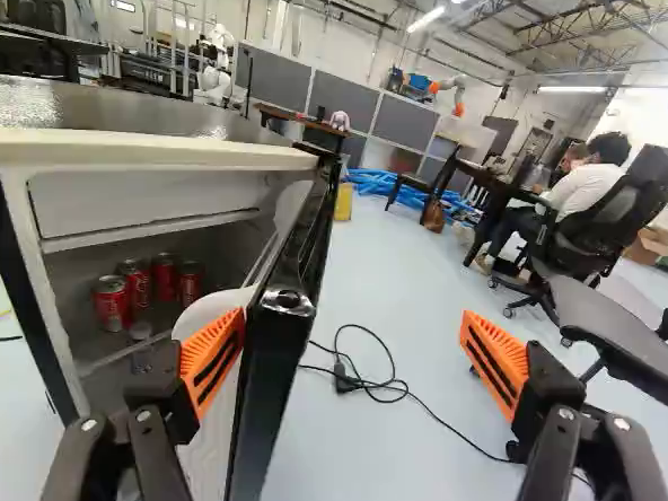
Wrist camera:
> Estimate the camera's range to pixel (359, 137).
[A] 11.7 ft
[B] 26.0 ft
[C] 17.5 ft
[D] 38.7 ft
[A]
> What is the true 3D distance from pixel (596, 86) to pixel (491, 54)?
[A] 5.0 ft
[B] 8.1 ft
[B]
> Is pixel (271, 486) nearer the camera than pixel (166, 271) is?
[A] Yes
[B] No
[B]
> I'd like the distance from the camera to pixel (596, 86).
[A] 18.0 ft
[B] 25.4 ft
[A]
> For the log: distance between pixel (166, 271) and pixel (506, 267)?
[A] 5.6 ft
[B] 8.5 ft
[B]
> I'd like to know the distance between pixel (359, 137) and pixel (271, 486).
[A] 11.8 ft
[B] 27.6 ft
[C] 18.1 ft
[A]
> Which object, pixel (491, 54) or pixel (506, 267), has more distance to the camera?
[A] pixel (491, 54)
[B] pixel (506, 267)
[A]
